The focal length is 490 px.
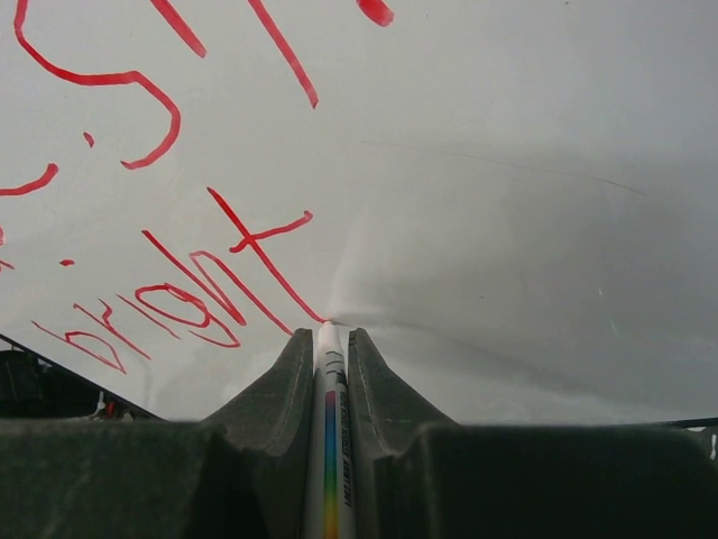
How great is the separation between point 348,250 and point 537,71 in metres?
0.08

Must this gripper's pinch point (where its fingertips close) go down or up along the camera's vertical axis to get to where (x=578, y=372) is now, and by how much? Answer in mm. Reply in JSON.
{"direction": "down", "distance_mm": 20}

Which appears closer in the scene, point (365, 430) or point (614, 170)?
point (365, 430)

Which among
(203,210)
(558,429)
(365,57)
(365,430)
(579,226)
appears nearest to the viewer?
(558,429)

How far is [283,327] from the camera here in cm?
20.7

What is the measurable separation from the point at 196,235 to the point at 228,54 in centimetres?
7.3

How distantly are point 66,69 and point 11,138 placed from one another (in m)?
0.04

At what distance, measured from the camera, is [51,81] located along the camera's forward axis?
0.433ft

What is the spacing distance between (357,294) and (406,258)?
29mm

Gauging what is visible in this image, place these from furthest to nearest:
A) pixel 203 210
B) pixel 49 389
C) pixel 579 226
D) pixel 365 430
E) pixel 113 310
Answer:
pixel 49 389 → pixel 113 310 → pixel 203 210 → pixel 579 226 → pixel 365 430

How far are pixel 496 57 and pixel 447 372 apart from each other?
13.5cm

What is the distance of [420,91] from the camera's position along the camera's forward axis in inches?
4.49

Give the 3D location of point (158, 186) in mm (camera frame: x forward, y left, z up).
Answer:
(156, 66, 27)

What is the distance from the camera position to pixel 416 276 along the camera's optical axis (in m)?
0.16

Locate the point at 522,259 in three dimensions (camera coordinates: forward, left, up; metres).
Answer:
(0.148, -0.049, 0.003)

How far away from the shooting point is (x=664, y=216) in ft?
0.41

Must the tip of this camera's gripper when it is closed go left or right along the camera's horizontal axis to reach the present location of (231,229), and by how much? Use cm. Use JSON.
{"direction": "left", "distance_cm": 2.9}

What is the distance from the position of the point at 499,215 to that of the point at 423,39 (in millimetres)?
53

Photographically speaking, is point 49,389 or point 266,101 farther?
point 49,389

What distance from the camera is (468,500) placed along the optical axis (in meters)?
0.03

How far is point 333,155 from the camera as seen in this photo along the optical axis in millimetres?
132

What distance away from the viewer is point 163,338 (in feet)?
0.80

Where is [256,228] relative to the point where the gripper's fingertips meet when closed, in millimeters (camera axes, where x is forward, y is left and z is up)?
(13, 20, 33)

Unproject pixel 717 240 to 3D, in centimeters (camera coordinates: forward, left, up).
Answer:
(13.0, -9.3, 0.7)

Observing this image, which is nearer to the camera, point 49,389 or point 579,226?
point 579,226

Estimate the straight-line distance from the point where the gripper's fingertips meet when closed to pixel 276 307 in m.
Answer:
0.05

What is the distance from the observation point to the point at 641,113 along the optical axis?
10.8 centimetres
